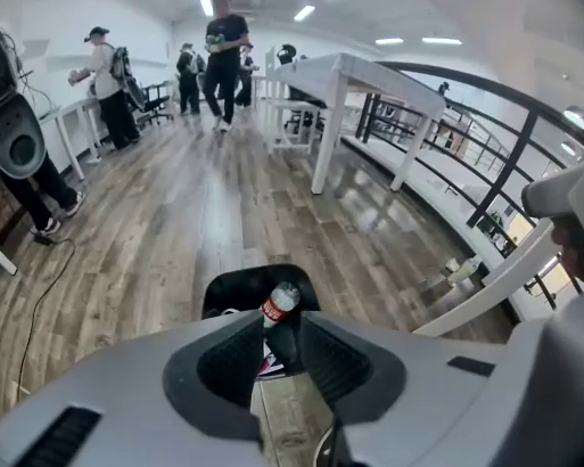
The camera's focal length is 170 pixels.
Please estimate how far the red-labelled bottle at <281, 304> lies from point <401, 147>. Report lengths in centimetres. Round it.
177
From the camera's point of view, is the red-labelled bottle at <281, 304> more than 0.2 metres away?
Yes
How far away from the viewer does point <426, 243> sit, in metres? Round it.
0.90
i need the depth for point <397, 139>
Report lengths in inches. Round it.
91
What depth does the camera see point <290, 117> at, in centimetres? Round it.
247
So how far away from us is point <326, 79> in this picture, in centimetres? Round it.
66
